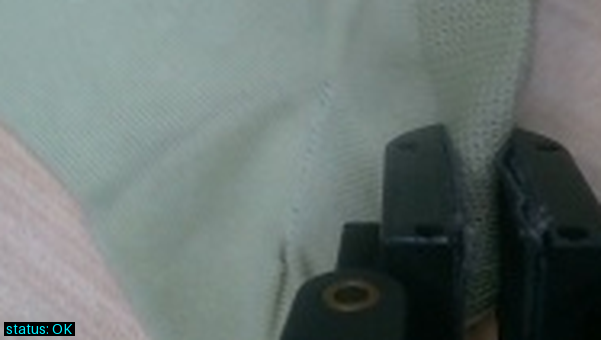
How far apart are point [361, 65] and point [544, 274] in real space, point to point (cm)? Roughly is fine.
4

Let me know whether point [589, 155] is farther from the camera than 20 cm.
no

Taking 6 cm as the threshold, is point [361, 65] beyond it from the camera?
yes

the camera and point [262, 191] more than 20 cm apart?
no

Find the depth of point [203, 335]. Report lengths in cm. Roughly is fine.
10

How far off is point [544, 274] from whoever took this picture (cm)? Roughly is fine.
7

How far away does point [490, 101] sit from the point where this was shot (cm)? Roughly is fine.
9

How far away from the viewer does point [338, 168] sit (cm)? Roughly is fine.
10

